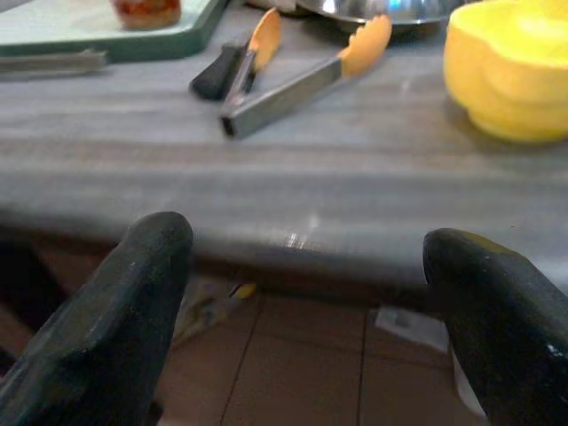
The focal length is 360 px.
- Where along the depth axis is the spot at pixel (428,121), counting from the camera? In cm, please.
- ~23.2 centimeters
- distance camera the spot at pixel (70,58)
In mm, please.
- ~322 millimeters
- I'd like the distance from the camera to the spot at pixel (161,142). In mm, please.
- ~230 millimeters
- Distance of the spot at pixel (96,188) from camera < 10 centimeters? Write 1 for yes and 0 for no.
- 0
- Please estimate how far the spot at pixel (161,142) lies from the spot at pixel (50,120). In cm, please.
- ~10.2 centimeters
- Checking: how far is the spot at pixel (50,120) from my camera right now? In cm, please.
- ~26.3 centimeters
